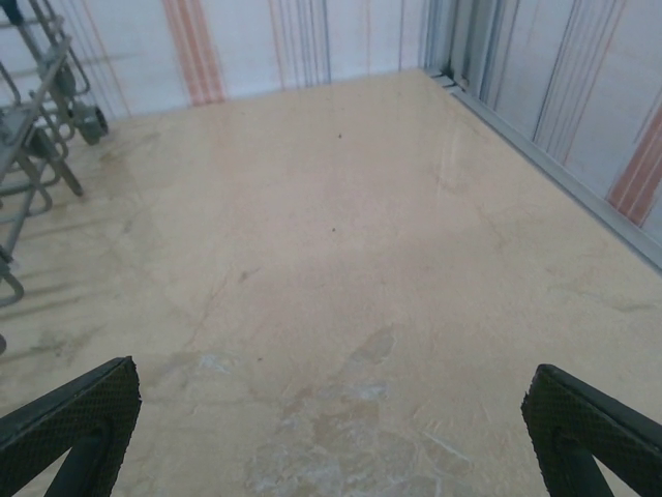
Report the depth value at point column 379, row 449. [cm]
about 16.3 cm
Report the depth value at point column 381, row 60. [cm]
about 47.1 cm
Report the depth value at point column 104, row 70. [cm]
about 40.8 cm
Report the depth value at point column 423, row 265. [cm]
about 23.4 cm
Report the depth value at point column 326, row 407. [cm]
about 17.7 cm
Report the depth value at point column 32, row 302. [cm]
about 23.2 cm
